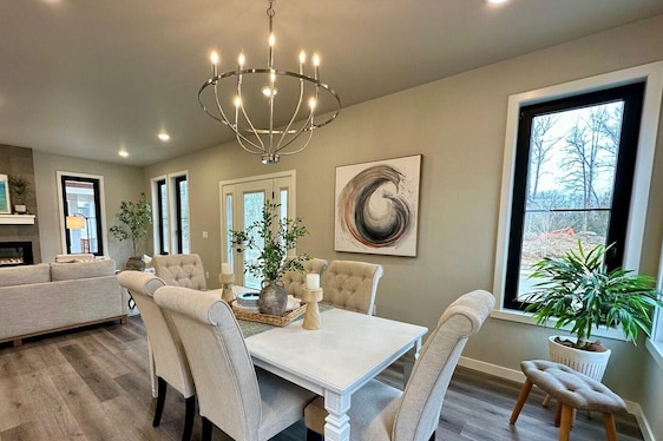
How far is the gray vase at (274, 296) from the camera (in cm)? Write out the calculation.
Edges: (272, 280), (272, 316)
Actual size: about 22.0 cm
Size in pixels = 316 - 280 = 36 px
Focal length: about 300 px
Depth = focal length * actual size / size in pixels = 300 * 22.0 / 36 = 183.3 cm
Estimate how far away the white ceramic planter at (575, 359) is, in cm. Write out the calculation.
Edges: (548, 344), (607, 366)
Actual size: about 40.2 cm
Size in pixels = sqrt((607 - 548)^2 + (366 - 344)^2) = 63 px
Depth = focal length * actual size / size in pixels = 300 * 40.2 / 63 = 191.4 cm
